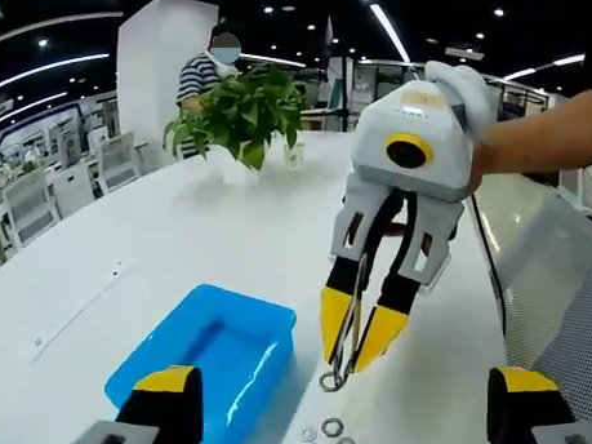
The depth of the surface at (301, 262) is 0.408 metres.
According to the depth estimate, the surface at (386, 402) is 0.194 metres from the camera.
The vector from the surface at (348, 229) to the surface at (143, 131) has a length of 3.309 metres.
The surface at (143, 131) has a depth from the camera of 2.708 metres.
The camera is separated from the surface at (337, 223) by 0.187 metres.
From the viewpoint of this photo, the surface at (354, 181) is 0.192 metres away.
